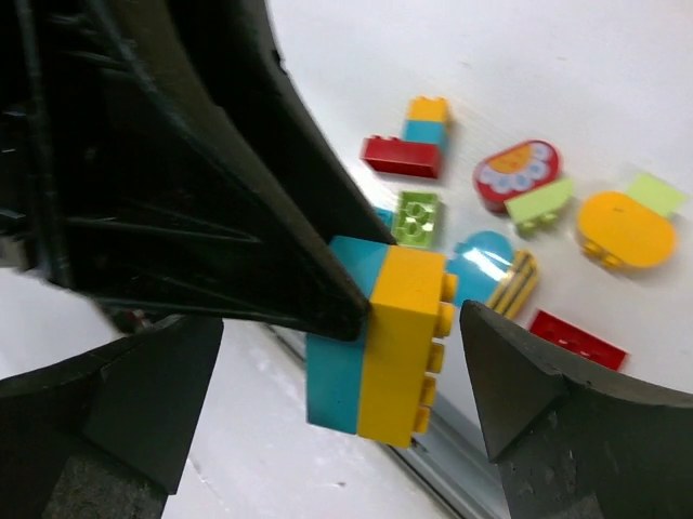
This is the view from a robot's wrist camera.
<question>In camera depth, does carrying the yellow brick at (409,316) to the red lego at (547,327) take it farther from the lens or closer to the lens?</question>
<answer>farther</answer>
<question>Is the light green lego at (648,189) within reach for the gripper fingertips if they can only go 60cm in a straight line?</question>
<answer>yes</answer>
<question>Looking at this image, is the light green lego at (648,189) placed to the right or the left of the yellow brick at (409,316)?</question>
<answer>right</answer>
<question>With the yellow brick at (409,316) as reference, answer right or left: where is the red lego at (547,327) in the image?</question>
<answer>right</answer>
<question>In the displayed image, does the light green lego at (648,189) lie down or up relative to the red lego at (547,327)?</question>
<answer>up</answer>
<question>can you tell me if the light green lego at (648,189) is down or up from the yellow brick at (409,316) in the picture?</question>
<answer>up</answer>
